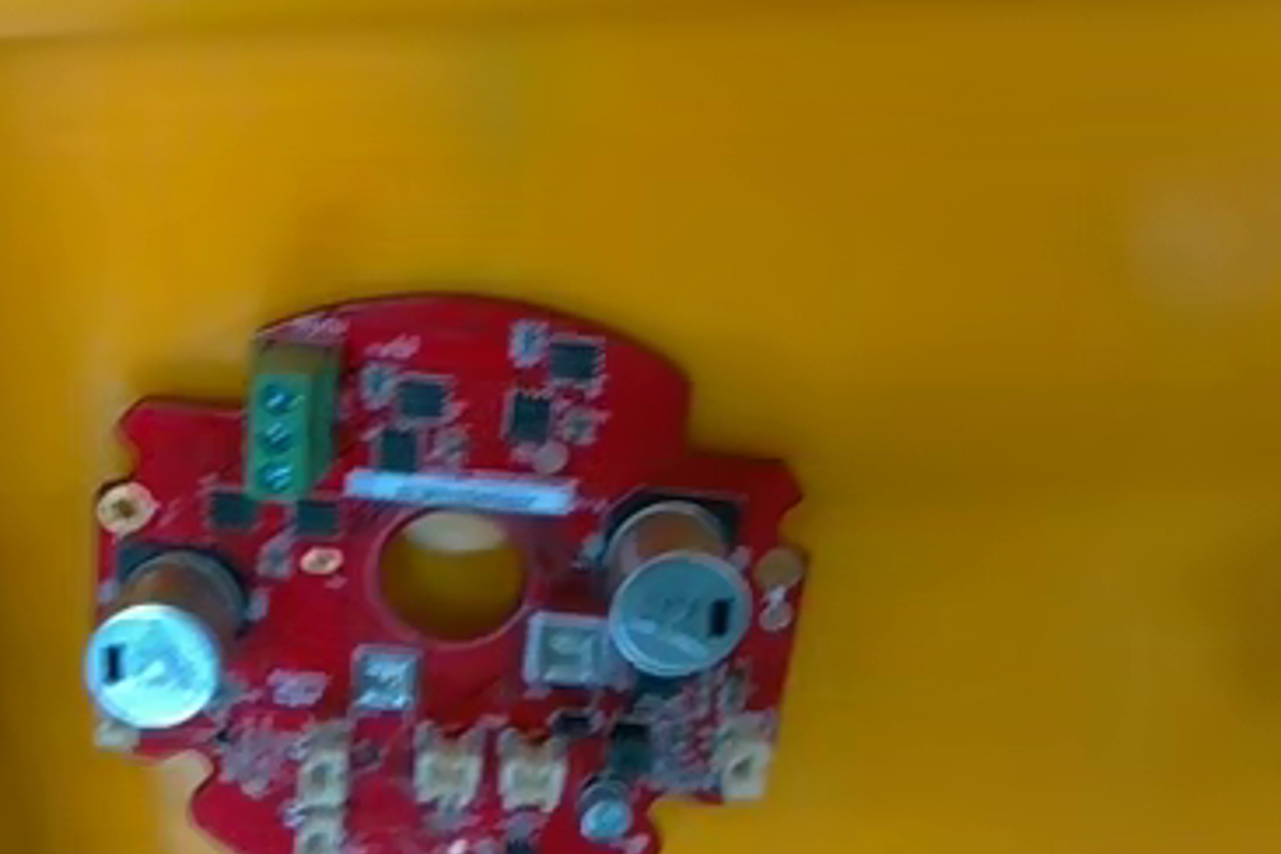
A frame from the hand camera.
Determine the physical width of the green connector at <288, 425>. 1 cm
